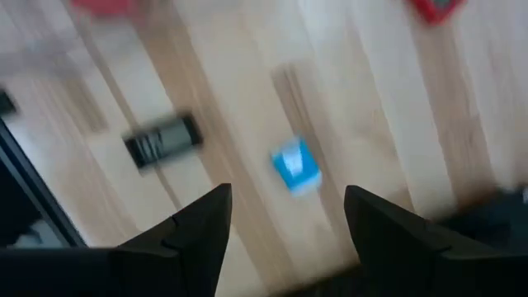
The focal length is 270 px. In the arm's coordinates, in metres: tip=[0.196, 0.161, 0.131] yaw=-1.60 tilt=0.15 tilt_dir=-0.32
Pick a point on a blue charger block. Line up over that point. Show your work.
Blue charger block: at (292, 159)
Where the gripper would land: (268, 136)
Error right in the picture ≈ 0.018 m
Error up in the picture ≈ -0.014 m
Picture right, in the arm's axes = (cos(yaw), sin(yaw)) = (cos(-1.60), sin(-1.60)) = (-0.029, -1.000)
Picture up, in the arm's axes = (-sin(yaw), cos(yaw)) = (1.000, -0.029)
Move = error right × picture right + error up × picture up = 0.018 × (-0.029, -1.000) + (-0.014) × (1.000, -0.029) = (-0.015, -0.018) m
New position = tip + move = (0.196, 0.161) + (-0.015, -0.018) = (0.181, 0.143) m
Length of the move = √((-0.015)² + (-0.018)²) = 0.023 m
Lined up already (within 0.02 m)? 0.023 ≥ 0.02, so no
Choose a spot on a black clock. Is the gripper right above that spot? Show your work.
Black clock: at (171, 137)
Where the gripper would land: (268, 136)
Error right in the picture ≈ -0.087 m
Error up in the picture ≈ 0.001 m
Picture right, in the arm's axes = (cos(yaw), sin(yaw)) = (cos(-1.60), sin(-1.60)) = (-0.029, -1.000)
Picture up, in the arm's axes = (-sin(yaw), cos(yaw)) = (1.000, -0.029)
Move = error right × picture right + error up × picture up = -0.087 × (-0.029, -1.000) + 0.001 × (1.000, -0.029) = (0.004, 0.087) m
New position = tip + move = (0.196, 0.161) + (0.004, 0.087) = (0.200, 0.248) m
Length of the move = √(0.004² + 0.087²) = 0.087 m
Lined up (within 0.02 m)? 0.087 ≥ 0.02, so no
